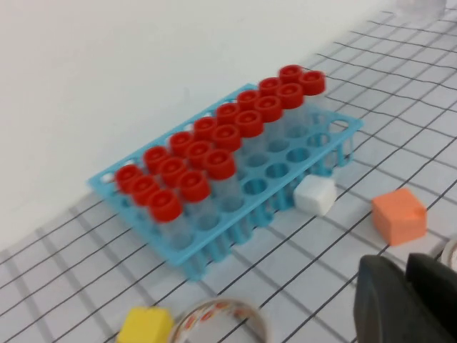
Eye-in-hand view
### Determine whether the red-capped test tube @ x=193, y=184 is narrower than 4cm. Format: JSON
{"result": true}

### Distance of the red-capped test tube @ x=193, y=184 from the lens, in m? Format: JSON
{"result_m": 0.400}

